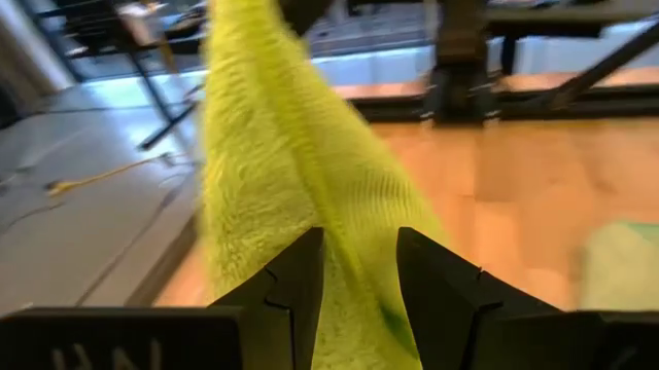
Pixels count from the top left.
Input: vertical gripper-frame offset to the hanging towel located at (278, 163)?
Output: For the arm to point straight at the hanging towel located at (278, 163), its up/down shift in the gripper's own frame is 1.0 inches up.
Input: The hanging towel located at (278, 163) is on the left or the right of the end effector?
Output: The hanging towel located at (278, 163) lies to the gripper's left.
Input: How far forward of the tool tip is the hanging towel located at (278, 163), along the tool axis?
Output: The approach-axis offset between the TCP and the hanging towel located at (278, 163) is 0.2 inches.
